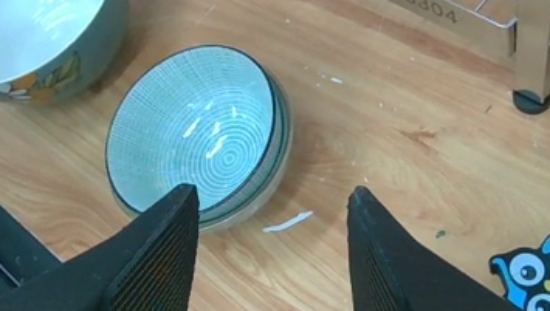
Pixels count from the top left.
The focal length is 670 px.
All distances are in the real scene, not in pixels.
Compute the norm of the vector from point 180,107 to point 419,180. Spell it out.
six inches

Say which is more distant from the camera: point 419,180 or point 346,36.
point 346,36

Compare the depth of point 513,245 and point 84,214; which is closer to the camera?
point 513,245

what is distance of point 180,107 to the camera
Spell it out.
seventeen inches

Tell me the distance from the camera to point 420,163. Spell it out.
sixteen inches

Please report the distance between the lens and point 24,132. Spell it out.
twenty-one inches

